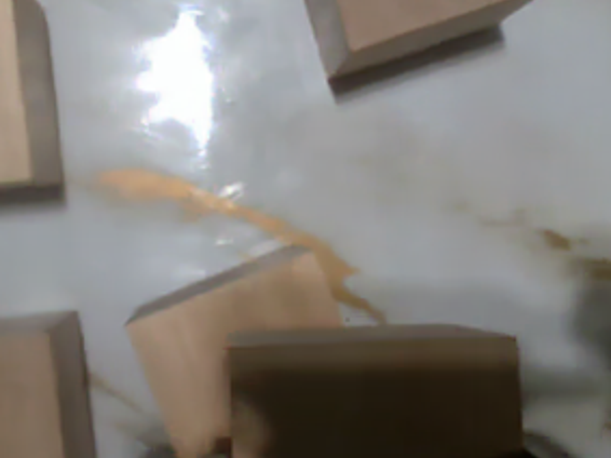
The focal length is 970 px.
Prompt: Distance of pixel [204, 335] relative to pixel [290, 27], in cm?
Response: 11.7

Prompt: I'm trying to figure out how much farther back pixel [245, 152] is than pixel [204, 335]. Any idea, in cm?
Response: 5.7

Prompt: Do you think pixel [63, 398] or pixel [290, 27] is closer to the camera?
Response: pixel [63, 398]

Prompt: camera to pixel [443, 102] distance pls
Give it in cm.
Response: 33.9

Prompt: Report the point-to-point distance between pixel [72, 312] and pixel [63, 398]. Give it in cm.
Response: 4.8

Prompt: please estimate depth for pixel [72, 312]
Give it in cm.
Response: 32.1

